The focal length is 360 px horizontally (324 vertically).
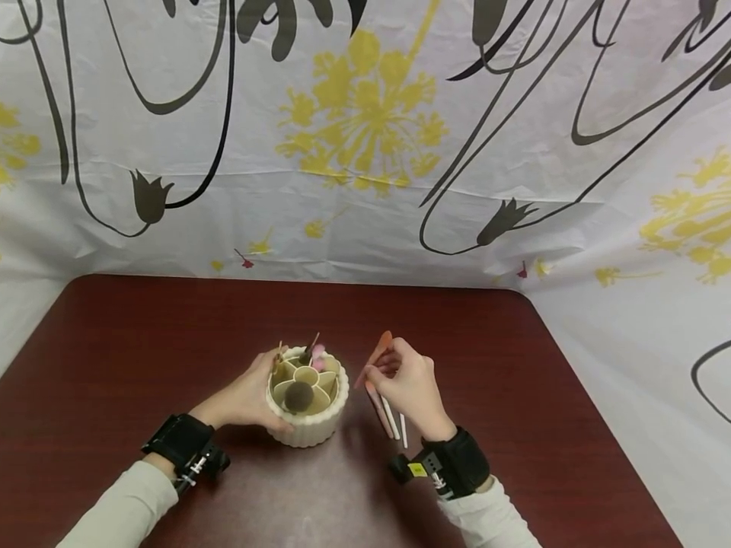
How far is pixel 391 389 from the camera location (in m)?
0.409

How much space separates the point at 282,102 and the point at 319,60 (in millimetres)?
74

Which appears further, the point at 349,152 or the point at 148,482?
the point at 349,152

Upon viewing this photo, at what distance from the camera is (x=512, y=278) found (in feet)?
2.727

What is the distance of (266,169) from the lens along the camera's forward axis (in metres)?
0.552

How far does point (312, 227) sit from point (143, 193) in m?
0.290

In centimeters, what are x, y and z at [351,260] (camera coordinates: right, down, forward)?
(-3.1, -3.1, 73.1)

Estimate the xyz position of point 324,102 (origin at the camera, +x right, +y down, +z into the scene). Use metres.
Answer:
(-0.058, -0.263, 0.491)

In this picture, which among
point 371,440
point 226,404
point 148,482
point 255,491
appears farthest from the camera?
point 371,440

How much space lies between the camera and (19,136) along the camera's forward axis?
1.376 feet

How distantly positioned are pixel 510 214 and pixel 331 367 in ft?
1.321

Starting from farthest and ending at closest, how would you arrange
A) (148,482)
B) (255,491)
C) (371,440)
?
(371,440) → (255,491) → (148,482)

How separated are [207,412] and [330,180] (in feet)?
1.378

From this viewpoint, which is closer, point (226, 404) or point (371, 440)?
point (226, 404)

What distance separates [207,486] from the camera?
0.458 m

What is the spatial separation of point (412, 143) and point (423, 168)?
0.050 metres

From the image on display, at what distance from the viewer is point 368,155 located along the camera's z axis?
55.6cm

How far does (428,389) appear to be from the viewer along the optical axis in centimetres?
41.2

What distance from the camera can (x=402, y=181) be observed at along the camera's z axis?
0.584 metres

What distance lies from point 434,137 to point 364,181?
12.7cm

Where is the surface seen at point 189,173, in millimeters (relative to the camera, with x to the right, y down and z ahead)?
(-266, -170, 509)

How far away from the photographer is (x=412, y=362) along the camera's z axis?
0.420 metres
